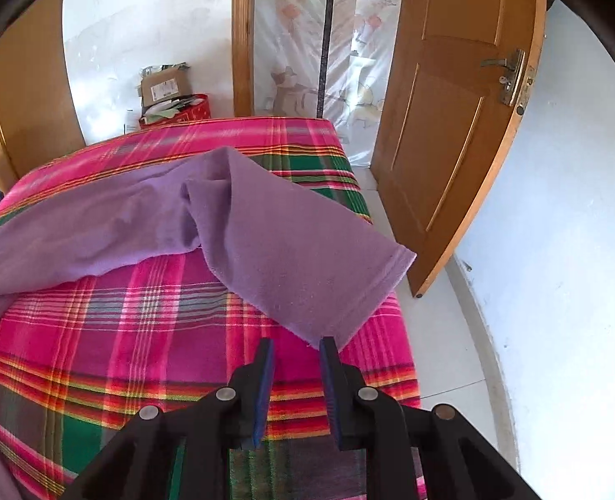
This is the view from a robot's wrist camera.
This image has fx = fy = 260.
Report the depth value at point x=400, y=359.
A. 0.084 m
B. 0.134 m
B.
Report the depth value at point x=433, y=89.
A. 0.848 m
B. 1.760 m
A.
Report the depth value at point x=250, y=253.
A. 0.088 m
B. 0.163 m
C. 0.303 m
B.
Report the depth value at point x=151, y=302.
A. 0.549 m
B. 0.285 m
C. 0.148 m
C.
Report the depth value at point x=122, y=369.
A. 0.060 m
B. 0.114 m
B.
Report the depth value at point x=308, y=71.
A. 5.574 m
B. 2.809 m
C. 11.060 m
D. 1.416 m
D.
